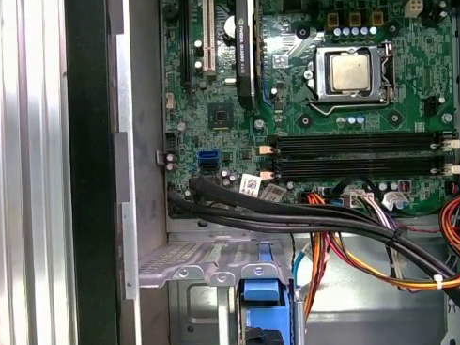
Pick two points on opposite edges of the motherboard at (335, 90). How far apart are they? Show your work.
Physical span ≈ 24.3 cm
Edge pixels: (163, 90), (452, 90)
Span in pixels = 452 - 163 = 289 px
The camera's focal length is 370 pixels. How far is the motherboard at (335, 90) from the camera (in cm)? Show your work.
Depth = focal length × physical span / span in pixels = 370 × 24.3 / 289 = 31.1 cm
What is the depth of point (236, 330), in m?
0.182
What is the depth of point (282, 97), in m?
0.312
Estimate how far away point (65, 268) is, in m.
0.342
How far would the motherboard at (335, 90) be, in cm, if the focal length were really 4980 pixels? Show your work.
Depth = focal length × physical span / span in pixels = 4980 × 24.3 / 289 = 418.7 cm
